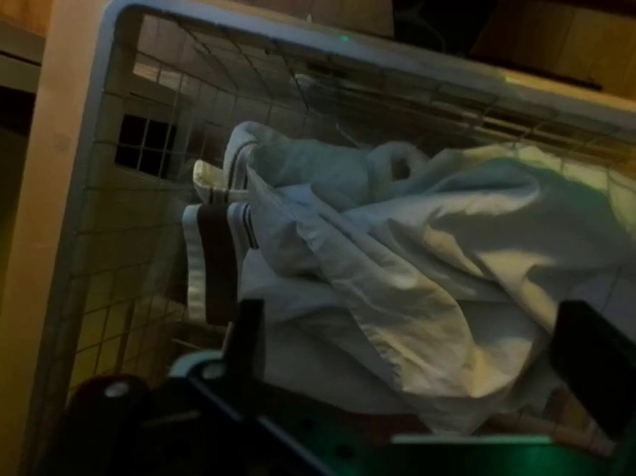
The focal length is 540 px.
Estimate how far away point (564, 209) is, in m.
0.360
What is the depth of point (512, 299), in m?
0.391
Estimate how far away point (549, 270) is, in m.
0.379
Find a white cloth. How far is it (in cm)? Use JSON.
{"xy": [413, 269], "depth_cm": 37.5}
